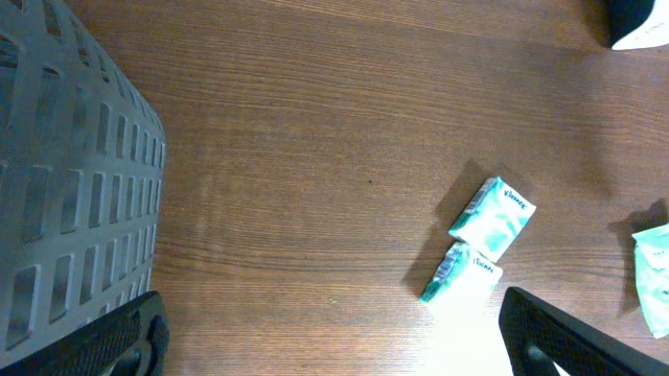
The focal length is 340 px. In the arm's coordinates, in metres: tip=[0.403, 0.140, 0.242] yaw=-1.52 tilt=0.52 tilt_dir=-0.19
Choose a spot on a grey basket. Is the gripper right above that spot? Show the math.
Grey basket: pixel (63, 198)
Spot straight below the gripper: (301, 233)
Offset right in the image ~ -0.106 m
Offset up in the image ~ 0.030 m
Image right, in the arm's axes = (cos(yaw), sin(yaw)) = (cos(-1.52), sin(-1.52)) = (0.051, -0.999)
Image up, in the arm's axes = (-sin(yaw), cos(yaw)) = (0.999, 0.051)
Move = offset right * image right + offset up * image up = -0.106 * (0.051, -0.999) + 0.030 * (0.999, 0.051) = (0.025, 0.107) m
New position = tip + move = (0.403, 0.140) + (0.025, 0.107) = (0.428, 0.247) m
Distance to move = sqrt(0.025**2 + 0.107**2) = 0.110 m
Lined up (within 0.02 m)? 0.110 >= 0.02, so no
